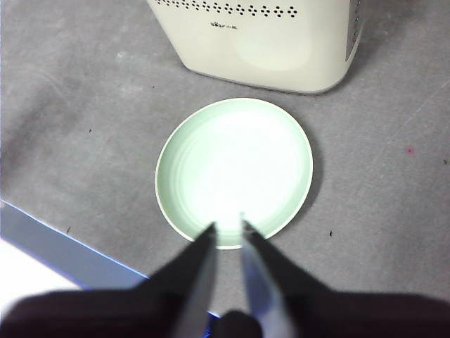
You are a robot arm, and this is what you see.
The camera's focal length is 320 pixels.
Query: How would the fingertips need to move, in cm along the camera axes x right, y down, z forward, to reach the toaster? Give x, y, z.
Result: (6.2, -15.7, 20.6)
